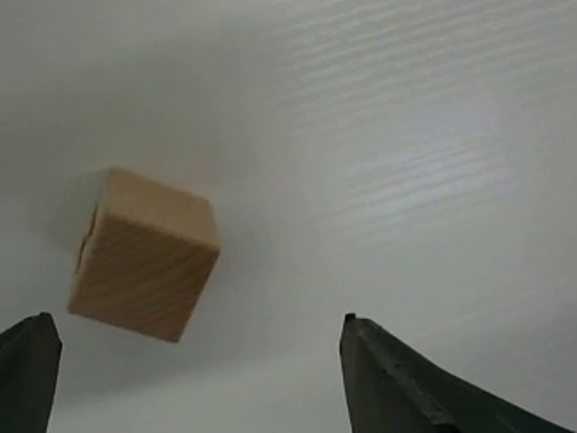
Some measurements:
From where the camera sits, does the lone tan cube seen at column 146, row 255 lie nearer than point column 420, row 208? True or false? True.
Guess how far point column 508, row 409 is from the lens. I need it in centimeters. 9.3
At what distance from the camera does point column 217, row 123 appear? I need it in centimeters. 17.9
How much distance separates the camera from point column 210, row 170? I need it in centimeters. 18.4
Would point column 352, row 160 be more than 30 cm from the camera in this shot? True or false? False.
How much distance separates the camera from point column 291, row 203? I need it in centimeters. 19.2
